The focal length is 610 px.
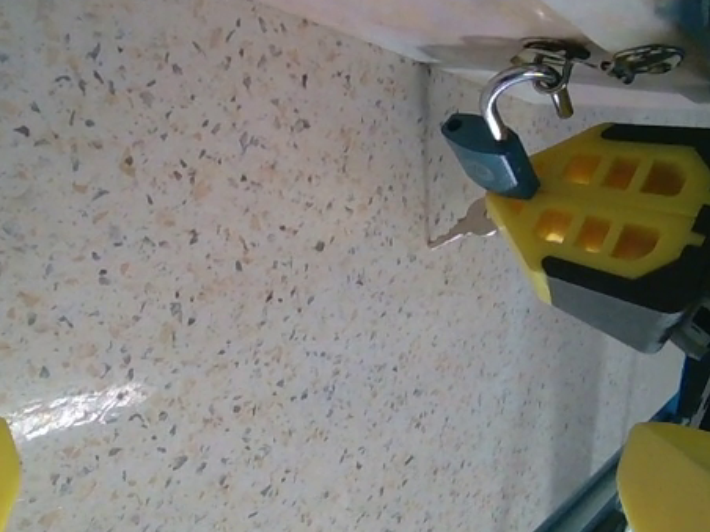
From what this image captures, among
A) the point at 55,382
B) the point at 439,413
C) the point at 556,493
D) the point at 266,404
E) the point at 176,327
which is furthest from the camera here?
the point at 556,493

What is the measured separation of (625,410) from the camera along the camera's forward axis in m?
0.493

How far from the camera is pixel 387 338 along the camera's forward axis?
21.9 centimetres

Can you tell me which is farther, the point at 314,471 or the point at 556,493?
the point at 556,493

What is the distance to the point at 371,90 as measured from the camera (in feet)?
0.607

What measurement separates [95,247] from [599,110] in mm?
285

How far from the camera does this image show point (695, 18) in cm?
12.7

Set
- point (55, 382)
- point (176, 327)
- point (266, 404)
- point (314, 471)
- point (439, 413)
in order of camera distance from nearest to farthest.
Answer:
point (55, 382) → point (176, 327) → point (266, 404) → point (314, 471) → point (439, 413)

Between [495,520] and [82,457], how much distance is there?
0.255m

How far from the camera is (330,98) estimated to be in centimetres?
17.2

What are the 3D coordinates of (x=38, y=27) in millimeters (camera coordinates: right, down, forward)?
(-60, -45, 108)

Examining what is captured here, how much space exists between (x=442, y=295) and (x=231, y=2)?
0.467ft

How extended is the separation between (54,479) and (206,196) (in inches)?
2.82

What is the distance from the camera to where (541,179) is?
189 millimetres

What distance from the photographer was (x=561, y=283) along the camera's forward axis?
174 millimetres

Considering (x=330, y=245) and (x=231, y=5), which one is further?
(x=330, y=245)

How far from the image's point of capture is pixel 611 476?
0.483 metres

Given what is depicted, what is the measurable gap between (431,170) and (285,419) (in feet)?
0.325

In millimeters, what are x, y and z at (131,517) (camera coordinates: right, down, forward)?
(-55, 62, 149)

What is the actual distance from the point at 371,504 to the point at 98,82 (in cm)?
18.1

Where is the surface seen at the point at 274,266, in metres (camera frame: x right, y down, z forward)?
(-0.023, 0.000, 0.169)

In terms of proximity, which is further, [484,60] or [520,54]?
[484,60]

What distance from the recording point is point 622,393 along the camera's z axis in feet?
1.570
